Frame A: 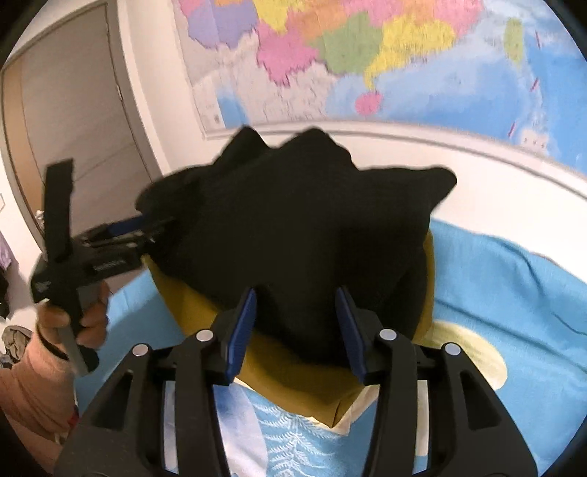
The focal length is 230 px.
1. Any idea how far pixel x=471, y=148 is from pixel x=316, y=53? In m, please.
0.209 metres
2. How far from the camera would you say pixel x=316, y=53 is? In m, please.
0.209 metres
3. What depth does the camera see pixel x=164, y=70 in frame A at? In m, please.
0.523 metres
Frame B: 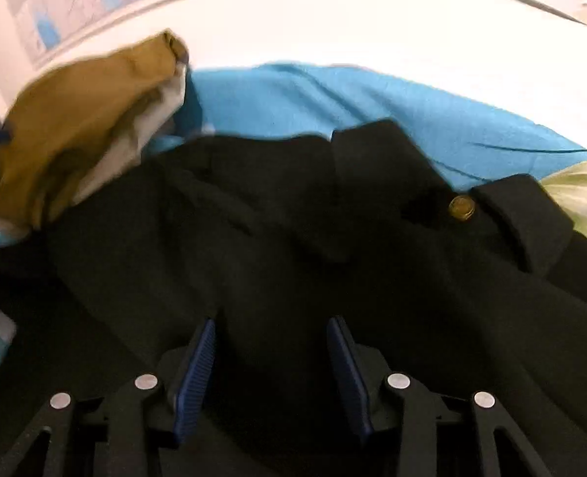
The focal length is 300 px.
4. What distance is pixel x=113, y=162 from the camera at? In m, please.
0.211 metres
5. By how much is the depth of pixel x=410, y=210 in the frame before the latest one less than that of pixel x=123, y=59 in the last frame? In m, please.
0.107 metres
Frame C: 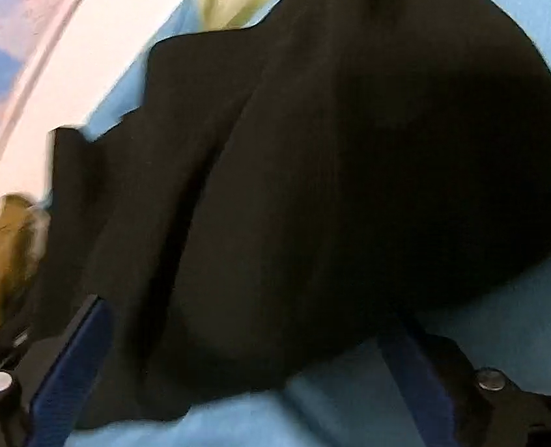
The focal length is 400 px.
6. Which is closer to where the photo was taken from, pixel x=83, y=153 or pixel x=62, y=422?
pixel x=62, y=422
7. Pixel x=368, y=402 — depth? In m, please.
0.132 metres
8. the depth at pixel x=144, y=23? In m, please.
0.373 metres
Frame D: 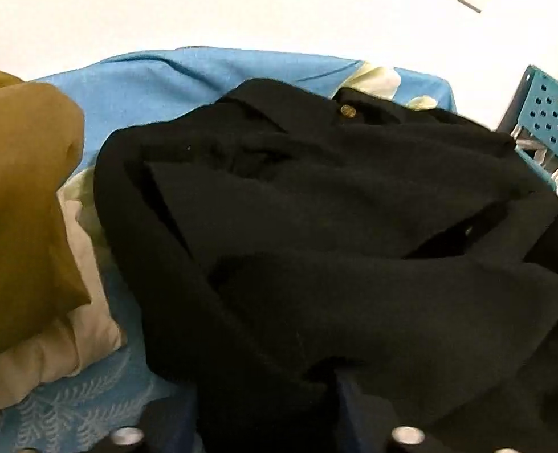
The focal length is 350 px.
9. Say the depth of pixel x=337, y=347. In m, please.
0.117 metres
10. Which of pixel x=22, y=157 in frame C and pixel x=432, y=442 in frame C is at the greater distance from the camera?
pixel x=22, y=157 in frame C
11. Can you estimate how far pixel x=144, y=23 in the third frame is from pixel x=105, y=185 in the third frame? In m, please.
0.217 metres
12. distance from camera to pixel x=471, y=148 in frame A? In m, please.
0.159 metres
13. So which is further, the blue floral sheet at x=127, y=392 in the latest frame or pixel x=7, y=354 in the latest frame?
the blue floral sheet at x=127, y=392 in the latest frame
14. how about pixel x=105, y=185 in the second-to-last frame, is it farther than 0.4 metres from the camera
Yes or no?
no
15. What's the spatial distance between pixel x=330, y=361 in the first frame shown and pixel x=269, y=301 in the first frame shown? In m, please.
0.049 metres
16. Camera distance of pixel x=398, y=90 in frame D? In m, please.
0.456 metres
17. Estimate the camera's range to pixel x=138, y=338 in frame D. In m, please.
0.144 metres
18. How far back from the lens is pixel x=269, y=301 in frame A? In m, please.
0.124 metres
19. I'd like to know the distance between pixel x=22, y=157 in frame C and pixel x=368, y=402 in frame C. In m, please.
0.524 metres
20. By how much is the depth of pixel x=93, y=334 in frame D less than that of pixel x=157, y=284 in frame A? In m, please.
0.079 metres
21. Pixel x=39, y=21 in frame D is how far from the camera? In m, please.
0.204 metres
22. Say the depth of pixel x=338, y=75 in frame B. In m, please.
0.216 metres
